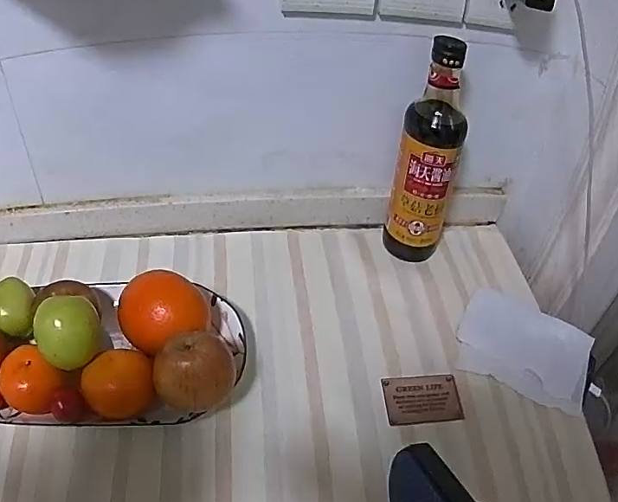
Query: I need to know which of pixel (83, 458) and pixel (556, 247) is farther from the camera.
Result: Pixel (556, 247).
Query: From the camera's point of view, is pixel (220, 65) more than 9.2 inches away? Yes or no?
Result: Yes.
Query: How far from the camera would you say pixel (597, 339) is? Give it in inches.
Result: 24.0 inches.
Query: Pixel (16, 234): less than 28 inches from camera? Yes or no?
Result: Yes.
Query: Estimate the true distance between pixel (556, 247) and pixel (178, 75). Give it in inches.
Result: 17.6 inches.
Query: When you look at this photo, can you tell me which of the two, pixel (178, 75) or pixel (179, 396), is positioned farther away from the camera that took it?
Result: Pixel (178, 75).
